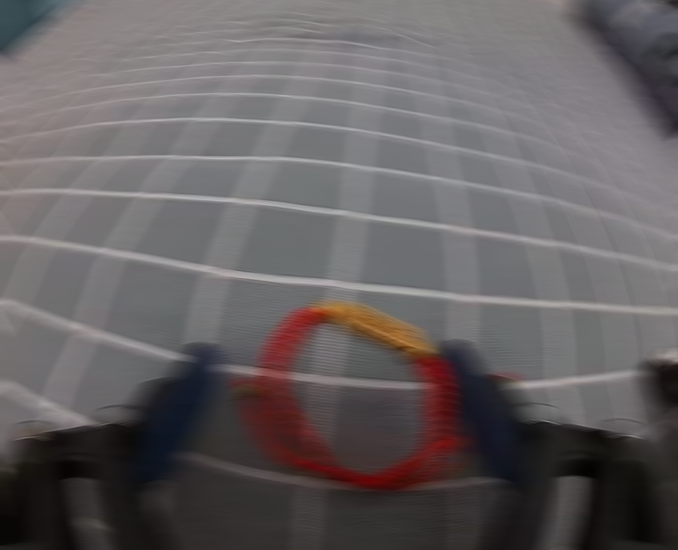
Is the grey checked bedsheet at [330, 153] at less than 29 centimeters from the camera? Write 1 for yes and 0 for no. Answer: 1
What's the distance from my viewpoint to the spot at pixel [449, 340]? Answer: Roughly 12 centimeters.
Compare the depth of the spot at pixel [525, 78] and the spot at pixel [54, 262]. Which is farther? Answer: The spot at pixel [525, 78].
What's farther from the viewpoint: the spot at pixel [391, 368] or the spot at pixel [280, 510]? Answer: The spot at pixel [391, 368].
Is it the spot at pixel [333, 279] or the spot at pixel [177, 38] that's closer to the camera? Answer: The spot at pixel [333, 279].
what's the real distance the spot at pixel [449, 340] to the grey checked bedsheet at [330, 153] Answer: Roughly 12 centimeters.
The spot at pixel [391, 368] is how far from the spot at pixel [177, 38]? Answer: Roughly 42 centimeters.
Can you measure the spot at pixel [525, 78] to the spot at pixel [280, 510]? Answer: Roughly 47 centimeters.
